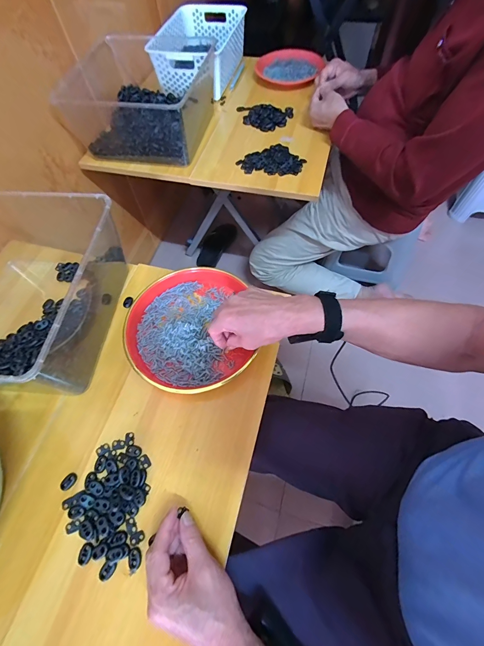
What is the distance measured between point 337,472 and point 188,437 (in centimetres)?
22.5

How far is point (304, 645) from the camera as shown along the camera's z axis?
0.347m

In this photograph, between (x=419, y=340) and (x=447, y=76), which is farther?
(x=447, y=76)

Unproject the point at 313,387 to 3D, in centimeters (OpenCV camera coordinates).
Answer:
(22.3, 20.0, 94.1)

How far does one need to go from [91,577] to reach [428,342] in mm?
488

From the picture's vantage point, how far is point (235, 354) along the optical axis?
478mm

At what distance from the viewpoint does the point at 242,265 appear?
120.0 centimetres

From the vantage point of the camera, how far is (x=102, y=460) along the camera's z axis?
1.371 ft

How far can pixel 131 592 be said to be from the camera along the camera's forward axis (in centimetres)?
35.8

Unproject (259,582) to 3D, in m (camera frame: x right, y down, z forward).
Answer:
(0.022, 0.328, 0.384)

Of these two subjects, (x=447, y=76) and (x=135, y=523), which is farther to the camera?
(x=447, y=76)

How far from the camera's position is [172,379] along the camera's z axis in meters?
0.461

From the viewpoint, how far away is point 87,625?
1.126 feet

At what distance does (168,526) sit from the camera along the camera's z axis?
1.111ft

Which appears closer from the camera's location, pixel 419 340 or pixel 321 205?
pixel 419 340

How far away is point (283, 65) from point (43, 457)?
1.081 metres

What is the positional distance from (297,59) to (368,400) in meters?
0.980

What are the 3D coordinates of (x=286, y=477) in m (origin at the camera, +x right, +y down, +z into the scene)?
(0.070, 0.242, 0.477)

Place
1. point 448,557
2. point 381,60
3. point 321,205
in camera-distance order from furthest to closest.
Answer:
point 381,60 > point 321,205 > point 448,557

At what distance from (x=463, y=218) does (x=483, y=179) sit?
15.5cm

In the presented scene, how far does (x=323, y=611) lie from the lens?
1.227ft

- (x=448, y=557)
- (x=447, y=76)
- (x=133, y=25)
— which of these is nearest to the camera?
(x=448, y=557)

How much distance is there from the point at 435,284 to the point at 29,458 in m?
1.240
